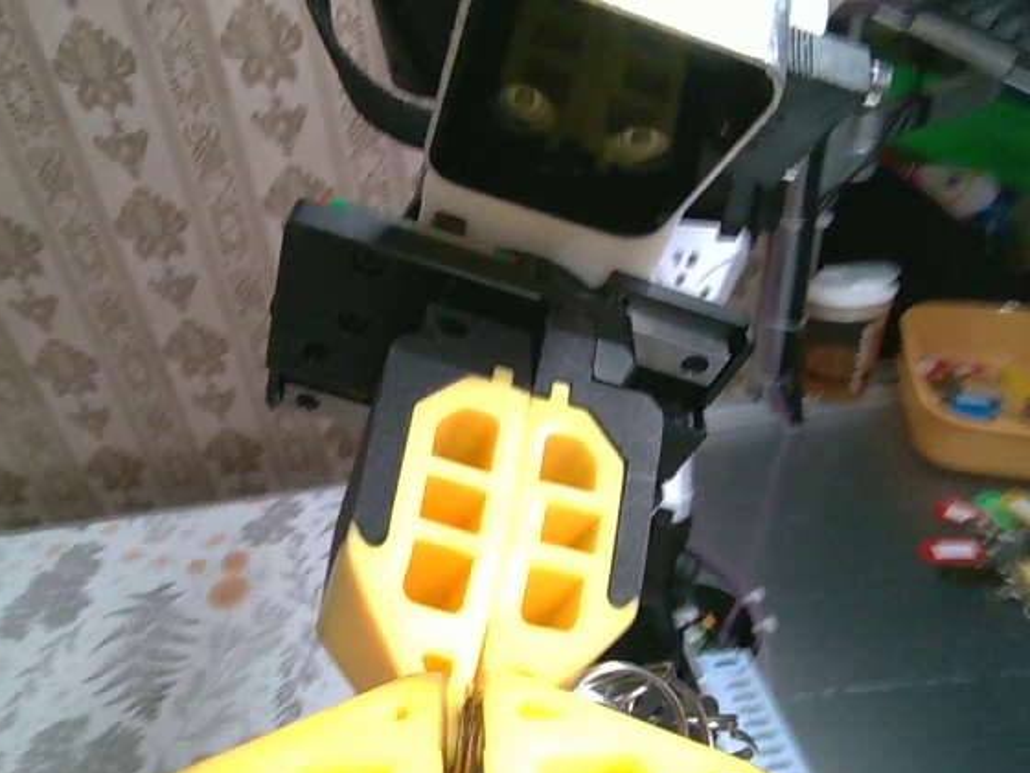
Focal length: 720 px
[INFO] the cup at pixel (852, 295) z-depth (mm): 741
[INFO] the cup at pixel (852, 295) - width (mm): 82
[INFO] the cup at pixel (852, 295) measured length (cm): 15
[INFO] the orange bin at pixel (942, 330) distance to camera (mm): 819
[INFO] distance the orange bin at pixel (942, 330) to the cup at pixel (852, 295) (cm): 17
